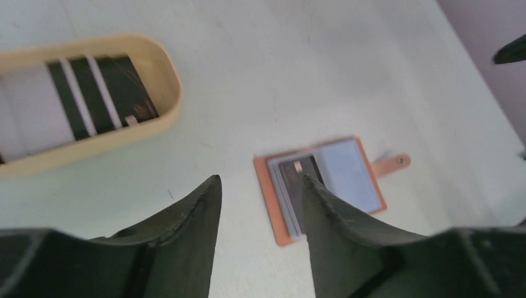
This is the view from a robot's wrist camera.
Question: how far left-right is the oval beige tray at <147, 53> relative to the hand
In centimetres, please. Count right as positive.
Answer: -12.6

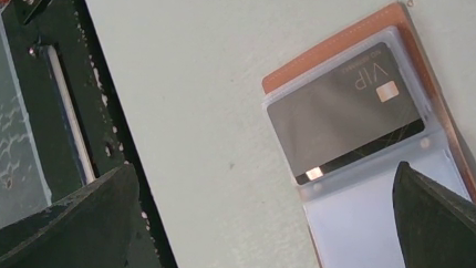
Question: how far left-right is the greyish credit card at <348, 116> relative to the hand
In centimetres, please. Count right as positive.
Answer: 4.7

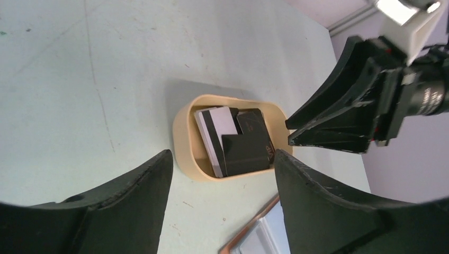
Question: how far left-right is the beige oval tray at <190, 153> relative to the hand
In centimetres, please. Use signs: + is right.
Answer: -3.4

